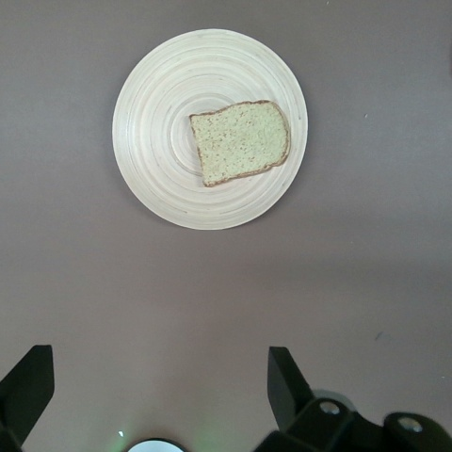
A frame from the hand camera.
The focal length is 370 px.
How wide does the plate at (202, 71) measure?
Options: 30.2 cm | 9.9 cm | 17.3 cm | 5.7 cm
30.2 cm
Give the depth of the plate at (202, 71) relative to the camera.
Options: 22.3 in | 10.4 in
22.3 in
